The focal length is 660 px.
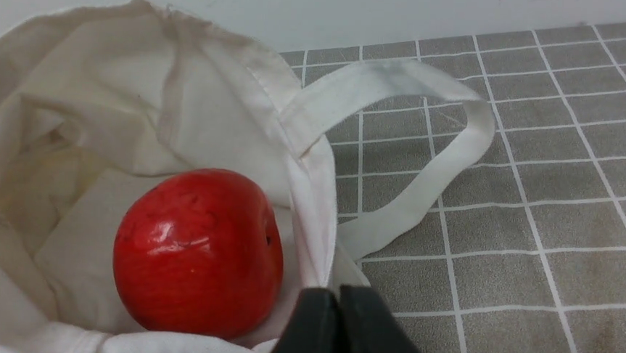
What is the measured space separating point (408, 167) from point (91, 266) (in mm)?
212

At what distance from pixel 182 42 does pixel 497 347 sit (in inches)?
8.52

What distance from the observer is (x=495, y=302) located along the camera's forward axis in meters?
0.342

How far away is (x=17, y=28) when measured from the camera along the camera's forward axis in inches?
11.94

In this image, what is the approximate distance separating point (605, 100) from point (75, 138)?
0.373 m

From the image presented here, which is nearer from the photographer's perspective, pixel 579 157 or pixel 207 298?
pixel 207 298

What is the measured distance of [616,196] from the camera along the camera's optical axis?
0.402 metres

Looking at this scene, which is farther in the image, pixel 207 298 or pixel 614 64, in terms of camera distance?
pixel 614 64

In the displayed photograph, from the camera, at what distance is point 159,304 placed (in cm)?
28.4

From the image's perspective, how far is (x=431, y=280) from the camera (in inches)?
14.11

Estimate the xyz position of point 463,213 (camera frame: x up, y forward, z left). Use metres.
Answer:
(-0.022, 0.400, -0.091)

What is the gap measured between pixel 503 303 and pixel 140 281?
18.2 centimetres

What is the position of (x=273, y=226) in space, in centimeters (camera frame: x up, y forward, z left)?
(-2.5, 32.7, 1.9)

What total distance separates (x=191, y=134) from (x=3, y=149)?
9.8 centimetres

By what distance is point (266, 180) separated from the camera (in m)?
0.377

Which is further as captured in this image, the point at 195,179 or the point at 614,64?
the point at 614,64

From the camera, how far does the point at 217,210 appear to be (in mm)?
293

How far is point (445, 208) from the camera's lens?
0.406 m

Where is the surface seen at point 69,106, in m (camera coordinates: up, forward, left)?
(0.038, 0.353, 0.132)

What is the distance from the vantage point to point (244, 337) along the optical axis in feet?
1.009

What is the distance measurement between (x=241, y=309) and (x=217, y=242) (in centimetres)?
3.2
